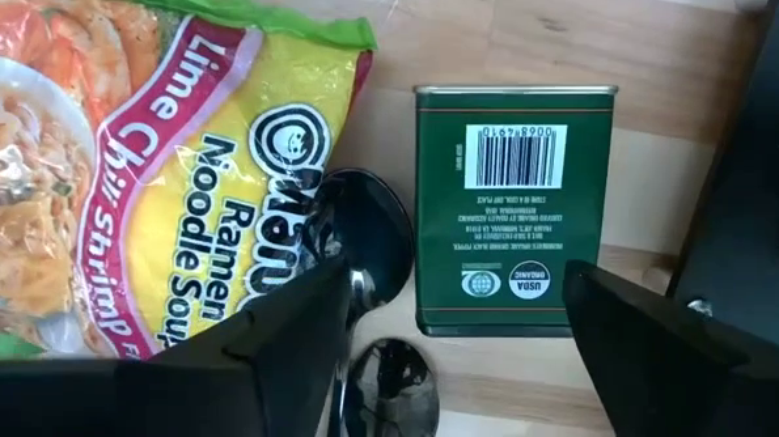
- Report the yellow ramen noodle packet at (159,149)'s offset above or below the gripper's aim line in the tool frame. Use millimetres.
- up 28 millimetres
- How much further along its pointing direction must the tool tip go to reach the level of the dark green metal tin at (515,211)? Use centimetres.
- 2.4 centimetres
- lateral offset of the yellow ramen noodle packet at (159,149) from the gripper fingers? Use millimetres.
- left 83 millimetres
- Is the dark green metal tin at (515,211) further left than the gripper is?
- no
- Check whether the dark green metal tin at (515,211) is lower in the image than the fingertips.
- no
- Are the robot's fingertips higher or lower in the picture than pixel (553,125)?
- lower
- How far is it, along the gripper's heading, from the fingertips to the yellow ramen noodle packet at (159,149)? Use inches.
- 0.7 inches
